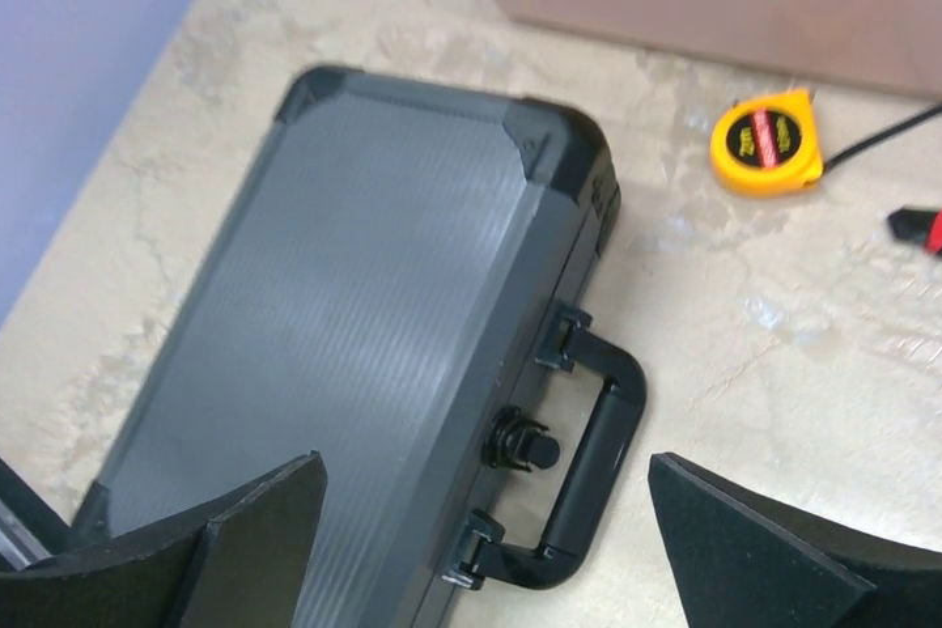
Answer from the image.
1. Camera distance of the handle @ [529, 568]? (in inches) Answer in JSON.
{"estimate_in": 11.7}
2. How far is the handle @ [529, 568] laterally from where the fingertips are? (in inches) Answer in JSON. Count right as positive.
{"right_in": 0.8}
